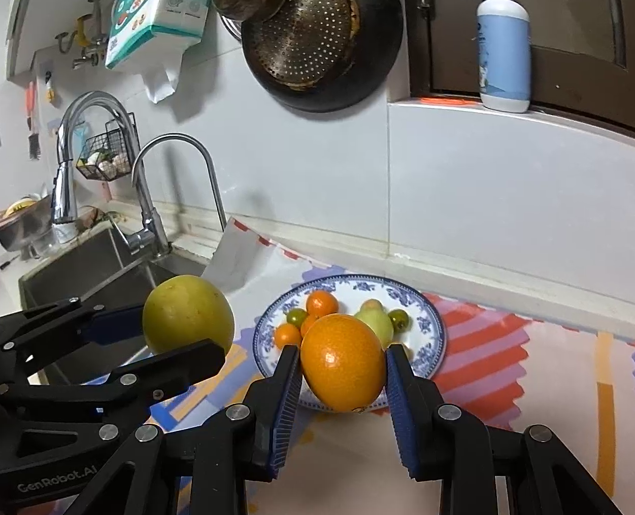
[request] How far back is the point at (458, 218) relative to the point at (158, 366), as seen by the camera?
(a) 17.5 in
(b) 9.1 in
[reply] (b) 9.1 in
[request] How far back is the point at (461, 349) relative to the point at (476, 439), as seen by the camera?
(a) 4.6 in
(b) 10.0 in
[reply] (b) 10.0 in
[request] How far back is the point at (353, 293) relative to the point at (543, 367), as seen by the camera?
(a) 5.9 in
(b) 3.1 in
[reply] (a) 5.9 in
